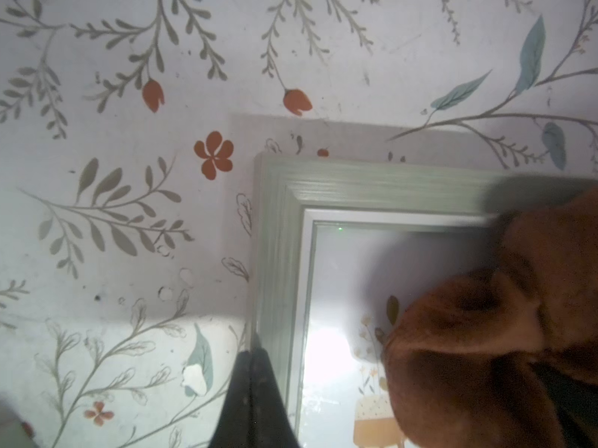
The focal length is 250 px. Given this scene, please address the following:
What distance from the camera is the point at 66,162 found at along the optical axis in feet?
0.280

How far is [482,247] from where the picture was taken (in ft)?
0.427

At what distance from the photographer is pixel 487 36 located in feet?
0.395

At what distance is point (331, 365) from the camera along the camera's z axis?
123mm

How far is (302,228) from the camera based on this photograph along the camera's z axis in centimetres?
9.8

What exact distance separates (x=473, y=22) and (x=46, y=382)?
9.31 inches

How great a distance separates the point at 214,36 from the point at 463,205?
4.65 inches

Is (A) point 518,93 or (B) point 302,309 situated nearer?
(B) point 302,309

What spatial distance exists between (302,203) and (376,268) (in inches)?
1.88

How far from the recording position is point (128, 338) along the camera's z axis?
10.2cm

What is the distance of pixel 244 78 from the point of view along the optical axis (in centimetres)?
9.7

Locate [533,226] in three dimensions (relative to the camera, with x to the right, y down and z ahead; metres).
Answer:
(0.086, 0.001, 0.110)

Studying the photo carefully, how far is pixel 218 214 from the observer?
4.07 inches

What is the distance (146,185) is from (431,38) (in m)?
0.131

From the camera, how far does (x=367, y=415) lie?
0.133m

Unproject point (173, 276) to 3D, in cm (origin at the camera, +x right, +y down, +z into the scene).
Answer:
(-5.5, 2.2, 10.3)

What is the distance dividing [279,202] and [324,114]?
0.042 metres

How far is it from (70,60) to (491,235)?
0.187m

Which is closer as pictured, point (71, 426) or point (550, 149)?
point (71, 426)

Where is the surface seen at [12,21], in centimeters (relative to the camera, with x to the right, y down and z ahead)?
(-10.3, -6.9, 7.5)

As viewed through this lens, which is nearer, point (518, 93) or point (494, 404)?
point (494, 404)
